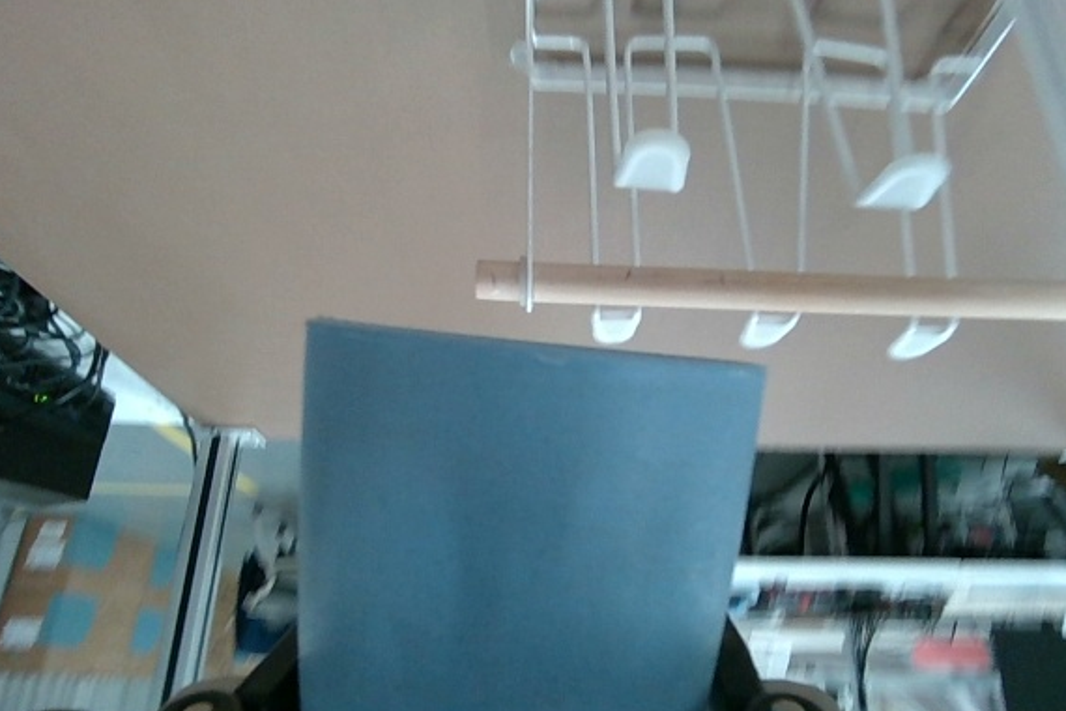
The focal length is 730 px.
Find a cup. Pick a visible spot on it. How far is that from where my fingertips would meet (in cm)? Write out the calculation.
Where the fingertips would meet: at (517, 654), depth ≈ 16.4 cm
Cup: at (522, 560), depth ≈ 11.0 cm
Forward = object depth - fingertip depth = 11.0 - 16.4 = -5.4 cm
Right of the fingertips ≈ 0.4 cm
Down from the fingertips ≈ -3.5 cm
Total distance = √(forward² + right² + down²) = √((-5.4)² + 0.4² + (-3.5)²) = 6.4 cm
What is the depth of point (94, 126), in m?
0.424
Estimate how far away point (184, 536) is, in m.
0.815
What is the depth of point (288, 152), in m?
0.443
